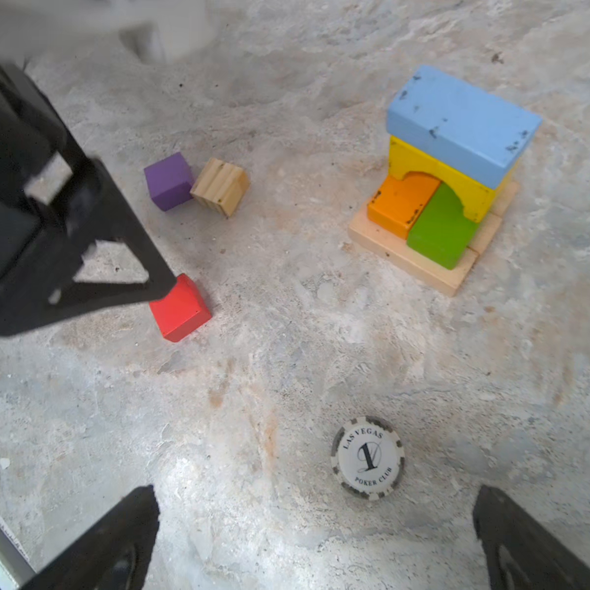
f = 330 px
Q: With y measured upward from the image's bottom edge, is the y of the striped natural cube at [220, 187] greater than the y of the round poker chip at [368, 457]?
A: yes
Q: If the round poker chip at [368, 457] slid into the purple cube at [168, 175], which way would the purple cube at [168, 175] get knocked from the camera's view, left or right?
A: left
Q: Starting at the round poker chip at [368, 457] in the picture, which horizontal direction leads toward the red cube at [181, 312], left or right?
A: left
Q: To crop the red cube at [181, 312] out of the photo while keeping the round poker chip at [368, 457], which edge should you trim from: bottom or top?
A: top
